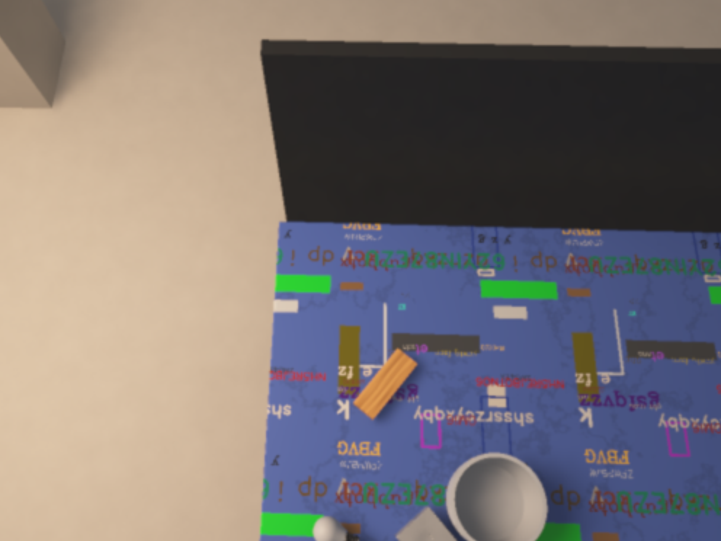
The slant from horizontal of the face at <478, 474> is 0 deg.
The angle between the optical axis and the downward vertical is 21 deg.
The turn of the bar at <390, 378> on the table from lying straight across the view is 51 deg.
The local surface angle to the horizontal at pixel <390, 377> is 0 deg.
